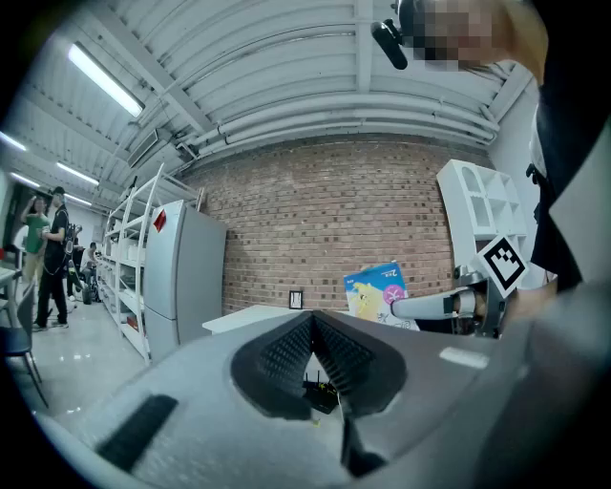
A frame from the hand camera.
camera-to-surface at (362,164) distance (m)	1.27
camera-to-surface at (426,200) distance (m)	1.09
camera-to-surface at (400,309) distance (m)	0.16
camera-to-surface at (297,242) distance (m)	1.25
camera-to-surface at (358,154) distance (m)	1.31
